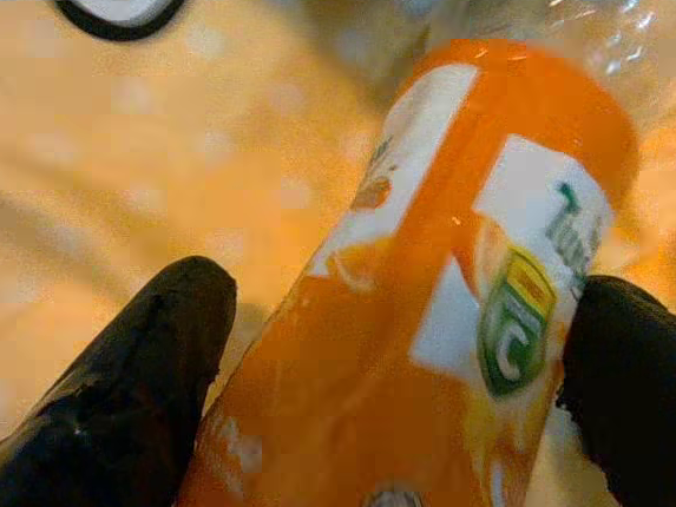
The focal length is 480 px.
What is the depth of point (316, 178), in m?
0.129
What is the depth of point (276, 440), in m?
0.065
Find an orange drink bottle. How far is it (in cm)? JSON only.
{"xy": [428, 318], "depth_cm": 7.0}
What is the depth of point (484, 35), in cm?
10.1
